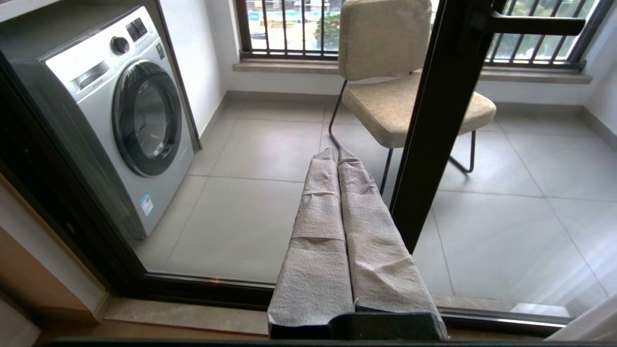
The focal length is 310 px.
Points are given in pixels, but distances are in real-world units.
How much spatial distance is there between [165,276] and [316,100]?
146.3cm

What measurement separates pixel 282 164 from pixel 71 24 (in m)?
1.054

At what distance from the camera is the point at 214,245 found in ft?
4.604

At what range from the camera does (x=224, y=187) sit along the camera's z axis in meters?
1.644

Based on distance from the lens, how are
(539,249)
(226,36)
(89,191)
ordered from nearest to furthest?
(89,191) → (539,249) → (226,36)

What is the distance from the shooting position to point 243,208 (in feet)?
5.057

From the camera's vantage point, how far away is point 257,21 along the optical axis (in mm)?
2012

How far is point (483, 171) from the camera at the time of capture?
5.545 ft

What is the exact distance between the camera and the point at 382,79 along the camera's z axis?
5.684ft

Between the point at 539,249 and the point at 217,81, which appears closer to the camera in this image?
the point at 539,249

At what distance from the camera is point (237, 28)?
2009 millimetres

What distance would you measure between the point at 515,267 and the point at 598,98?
1429 millimetres

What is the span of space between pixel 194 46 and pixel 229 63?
15.23 inches

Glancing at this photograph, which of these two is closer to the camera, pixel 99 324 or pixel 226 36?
pixel 99 324

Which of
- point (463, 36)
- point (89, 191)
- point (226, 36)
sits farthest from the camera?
point (226, 36)

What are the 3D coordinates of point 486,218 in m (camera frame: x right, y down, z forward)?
(0.820, 0.158, 1.479)

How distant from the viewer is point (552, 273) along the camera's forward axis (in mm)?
1286

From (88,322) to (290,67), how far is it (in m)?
1.685

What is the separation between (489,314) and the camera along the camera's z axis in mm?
1138

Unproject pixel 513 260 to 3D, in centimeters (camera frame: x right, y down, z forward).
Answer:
(84.8, 31.8, 132.9)

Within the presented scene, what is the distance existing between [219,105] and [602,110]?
7.850 ft

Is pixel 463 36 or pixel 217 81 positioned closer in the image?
pixel 463 36

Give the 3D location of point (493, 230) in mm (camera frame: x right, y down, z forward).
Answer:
(827, 210, 1431)
